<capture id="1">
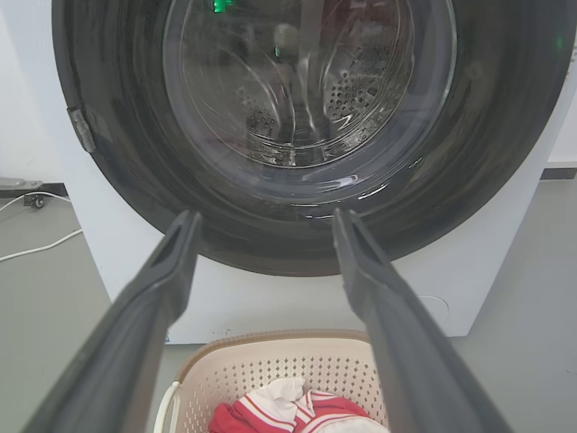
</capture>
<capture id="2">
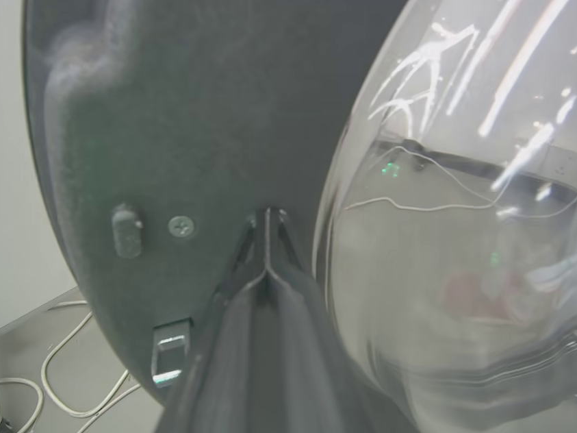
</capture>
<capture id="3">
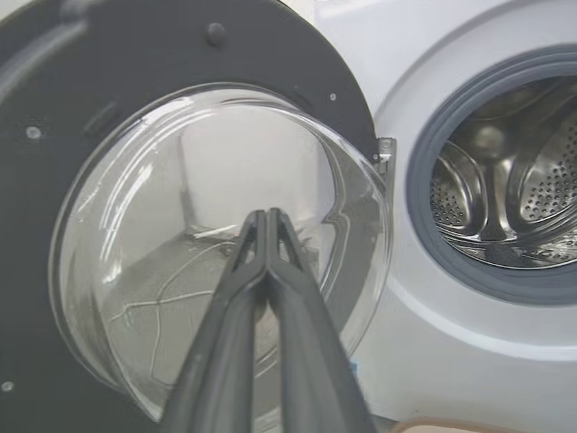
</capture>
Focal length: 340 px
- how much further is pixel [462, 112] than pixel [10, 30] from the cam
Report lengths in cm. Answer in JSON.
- {"estimate_cm": 26.0}
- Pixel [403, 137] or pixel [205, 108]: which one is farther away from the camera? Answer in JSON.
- {"estimate": "pixel [403, 137]"}
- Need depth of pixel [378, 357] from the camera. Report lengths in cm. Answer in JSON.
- {"estimate_cm": 60.9}
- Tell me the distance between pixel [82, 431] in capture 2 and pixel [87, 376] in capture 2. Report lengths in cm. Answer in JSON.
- {"estimate_cm": 12.2}
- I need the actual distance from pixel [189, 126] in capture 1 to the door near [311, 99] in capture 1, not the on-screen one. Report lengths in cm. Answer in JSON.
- {"estimate_cm": 15.2}
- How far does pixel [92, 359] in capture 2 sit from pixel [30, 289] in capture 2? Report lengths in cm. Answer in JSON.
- {"estimate_cm": 22.7}
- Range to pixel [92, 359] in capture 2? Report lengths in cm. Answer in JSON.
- {"estimate_cm": 72.7}
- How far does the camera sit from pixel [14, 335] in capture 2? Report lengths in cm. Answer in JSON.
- {"estimate_cm": 80.6}
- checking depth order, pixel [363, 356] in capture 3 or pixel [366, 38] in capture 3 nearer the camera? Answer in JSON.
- {"estimate": "pixel [366, 38] in capture 3"}
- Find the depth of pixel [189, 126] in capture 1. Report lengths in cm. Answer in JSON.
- {"estimate_cm": 39.9}
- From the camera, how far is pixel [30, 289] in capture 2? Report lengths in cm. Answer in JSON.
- {"estimate_cm": 75.5}
